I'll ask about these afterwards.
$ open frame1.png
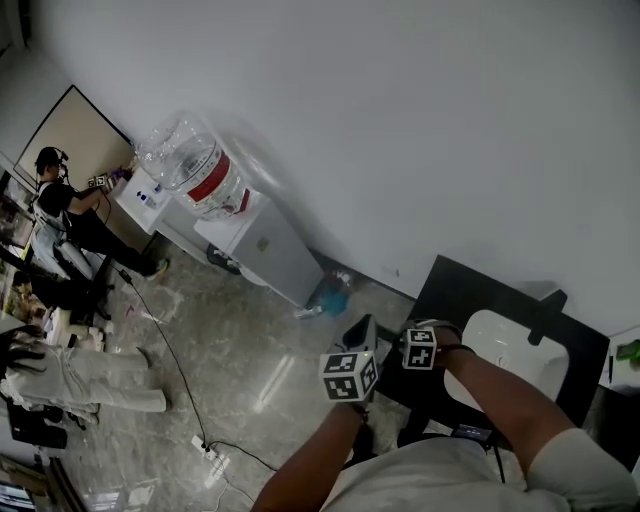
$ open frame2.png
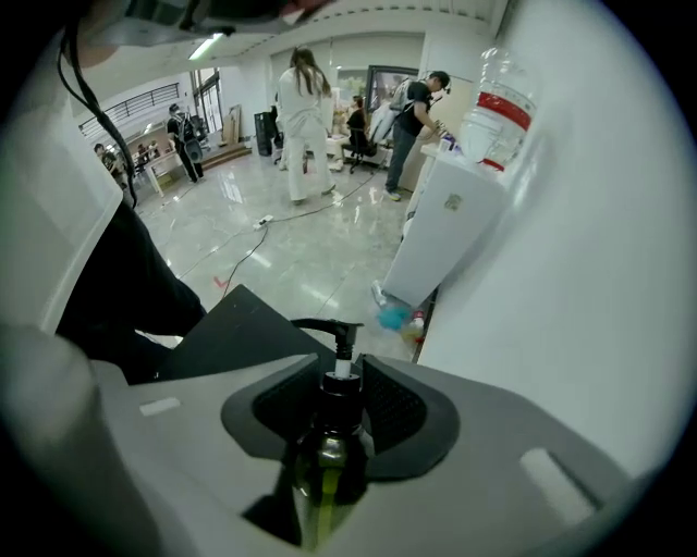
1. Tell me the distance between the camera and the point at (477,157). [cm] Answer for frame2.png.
Approximately 41.6 cm.
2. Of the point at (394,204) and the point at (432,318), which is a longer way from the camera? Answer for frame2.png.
The point at (394,204).
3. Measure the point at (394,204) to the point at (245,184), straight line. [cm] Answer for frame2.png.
Approximately 216.1 cm.
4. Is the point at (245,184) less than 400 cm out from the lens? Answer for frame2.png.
Yes.
